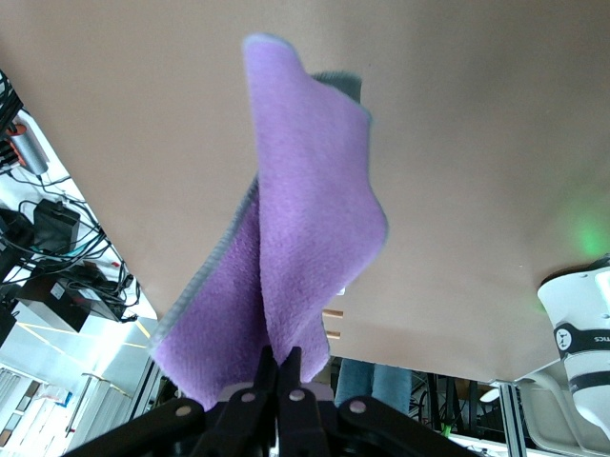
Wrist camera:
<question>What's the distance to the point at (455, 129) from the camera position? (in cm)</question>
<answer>~48.5cm.</answer>
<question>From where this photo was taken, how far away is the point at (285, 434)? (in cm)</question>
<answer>~9.2cm.</answer>
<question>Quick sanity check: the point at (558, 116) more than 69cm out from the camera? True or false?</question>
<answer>False.</answer>
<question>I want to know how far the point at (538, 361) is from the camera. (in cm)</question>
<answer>~96.0cm.</answer>
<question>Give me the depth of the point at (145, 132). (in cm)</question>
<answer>~57.6cm.</answer>
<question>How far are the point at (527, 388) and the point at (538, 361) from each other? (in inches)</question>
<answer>~11.1in.</answer>
